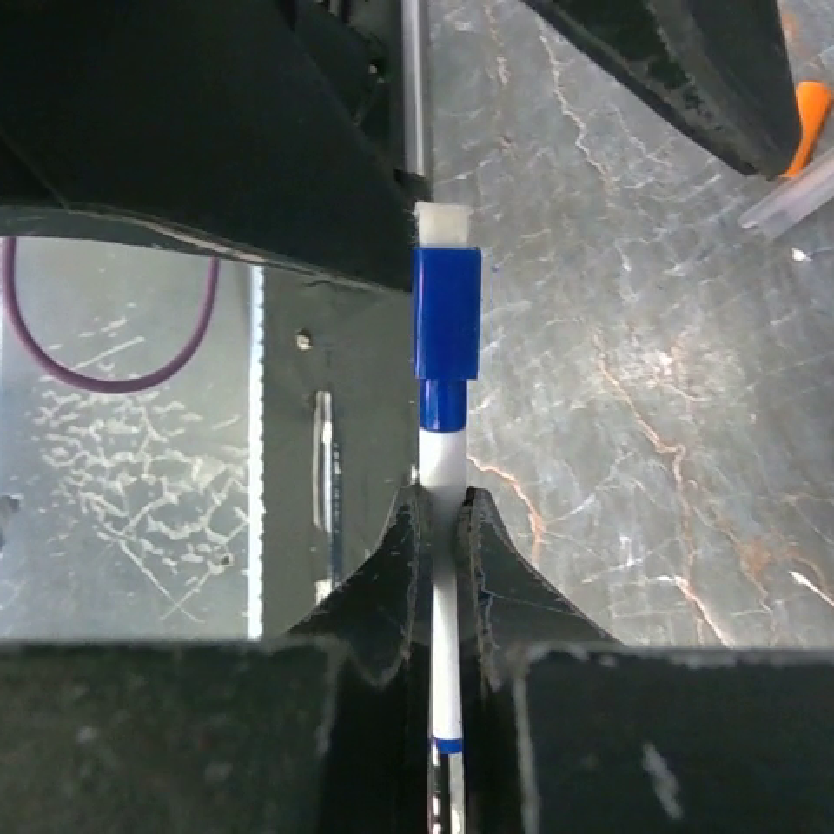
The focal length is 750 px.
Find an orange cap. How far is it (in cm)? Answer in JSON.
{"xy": [817, 91], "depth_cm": 25.4}
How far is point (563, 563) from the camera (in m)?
0.301
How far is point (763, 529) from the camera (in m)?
0.257
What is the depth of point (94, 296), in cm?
54.8
